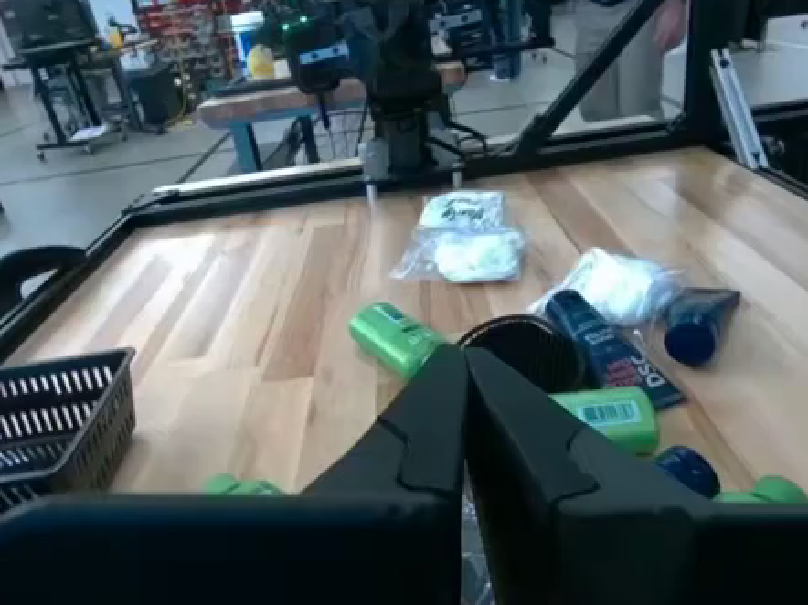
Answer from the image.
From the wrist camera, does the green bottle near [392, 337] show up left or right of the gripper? left
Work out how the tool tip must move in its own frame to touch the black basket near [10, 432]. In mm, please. 272 millimeters left, 170 millimeters down, 233 millimeters forward
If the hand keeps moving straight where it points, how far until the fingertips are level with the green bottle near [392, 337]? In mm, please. 265 millimeters
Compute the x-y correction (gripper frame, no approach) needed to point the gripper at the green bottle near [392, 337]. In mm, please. 21 millimeters left, 116 millimeters down
